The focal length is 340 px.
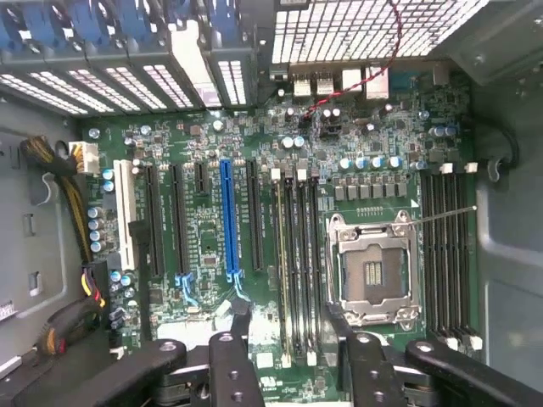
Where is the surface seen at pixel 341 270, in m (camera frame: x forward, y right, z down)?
(0.280, 0.059, 0.053)

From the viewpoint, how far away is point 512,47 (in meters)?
0.19

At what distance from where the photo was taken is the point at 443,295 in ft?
0.93

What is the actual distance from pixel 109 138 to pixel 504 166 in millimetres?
314

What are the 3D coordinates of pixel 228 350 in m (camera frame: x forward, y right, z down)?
(0.096, -0.012, 0.041)

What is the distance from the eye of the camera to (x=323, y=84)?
0.857 feet

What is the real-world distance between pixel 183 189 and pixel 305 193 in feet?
0.33

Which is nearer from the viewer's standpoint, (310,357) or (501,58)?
(501,58)

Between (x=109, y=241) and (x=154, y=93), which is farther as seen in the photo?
(x=109, y=241)

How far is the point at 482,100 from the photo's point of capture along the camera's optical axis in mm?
269

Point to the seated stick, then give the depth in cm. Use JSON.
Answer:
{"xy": [280, 264], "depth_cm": 28.0}

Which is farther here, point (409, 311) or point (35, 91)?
point (409, 311)

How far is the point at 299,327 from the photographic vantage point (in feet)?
0.92

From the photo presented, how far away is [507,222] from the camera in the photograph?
25.6 cm

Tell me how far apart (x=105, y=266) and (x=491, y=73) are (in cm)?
31.6

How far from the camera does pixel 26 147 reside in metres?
0.21

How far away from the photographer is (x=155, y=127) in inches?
10.81

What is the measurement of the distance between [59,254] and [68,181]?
0.06 meters
